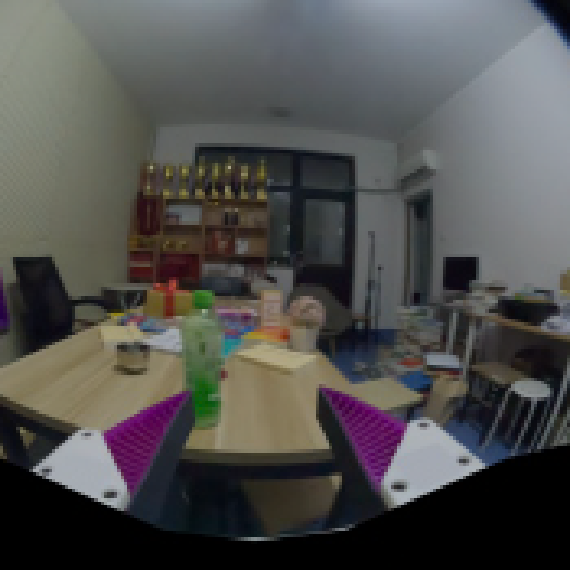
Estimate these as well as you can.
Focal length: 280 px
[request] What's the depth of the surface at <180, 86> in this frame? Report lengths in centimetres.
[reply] around 265.6 centimetres
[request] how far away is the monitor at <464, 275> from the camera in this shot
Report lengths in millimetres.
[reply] around 2520 millimetres
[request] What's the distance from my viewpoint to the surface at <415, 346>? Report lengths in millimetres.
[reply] around 2354 millimetres
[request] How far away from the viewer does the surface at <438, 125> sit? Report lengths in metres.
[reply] around 2.855 metres
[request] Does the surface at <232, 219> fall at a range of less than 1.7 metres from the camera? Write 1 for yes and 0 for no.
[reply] 0
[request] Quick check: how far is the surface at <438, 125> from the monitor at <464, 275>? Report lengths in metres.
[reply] around 1.988 metres
